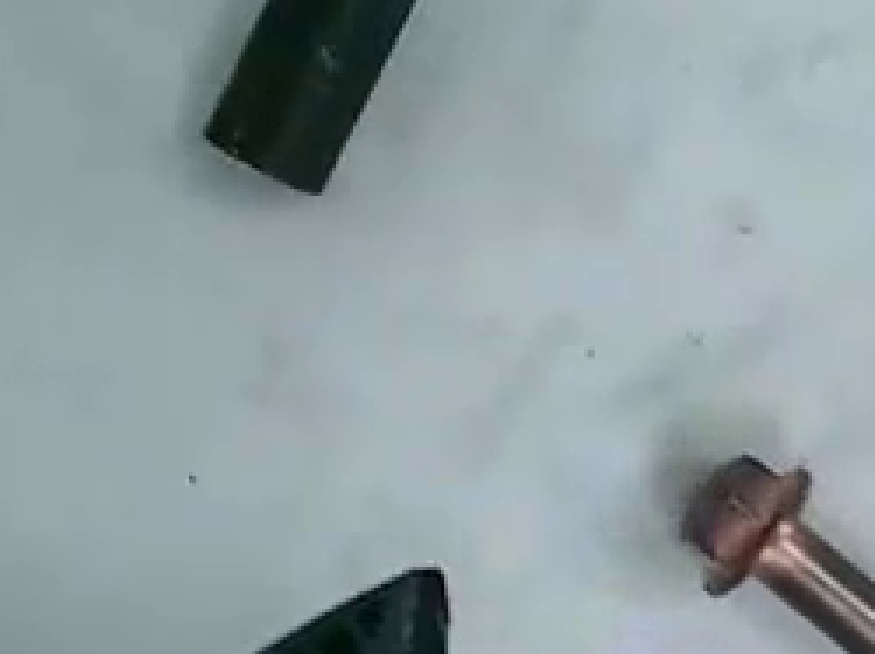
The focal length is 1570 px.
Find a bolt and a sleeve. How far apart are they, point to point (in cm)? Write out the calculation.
Bolt: at (859, 606), depth: about 22.3 cm
Sleeve: at (316, 50), depth: about 22.2 cm
Offset in the image plane: about 11.0 cm
Depth offset = 22.3 - 22.2 = 0.1 cm
Total distance = sqrt(offset in the image plane^2 + depth offset^2) = sqrt(11.0^2 + 0.1^2) = 11.0 cm
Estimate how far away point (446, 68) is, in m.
0.233
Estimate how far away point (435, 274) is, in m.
0.234
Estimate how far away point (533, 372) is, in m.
0.234
